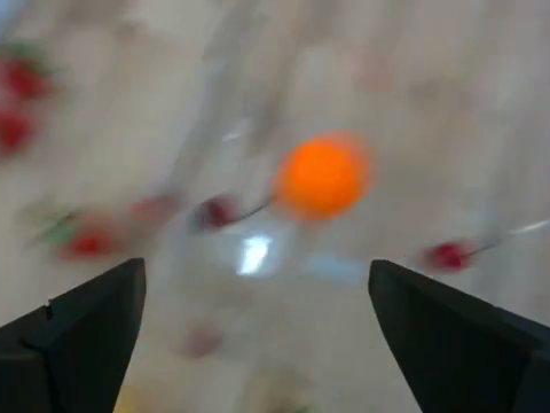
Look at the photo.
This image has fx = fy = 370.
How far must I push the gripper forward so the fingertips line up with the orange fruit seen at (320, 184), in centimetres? 13.8 centimetres.
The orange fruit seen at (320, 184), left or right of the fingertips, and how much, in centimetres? Right 5.1 centimetres.
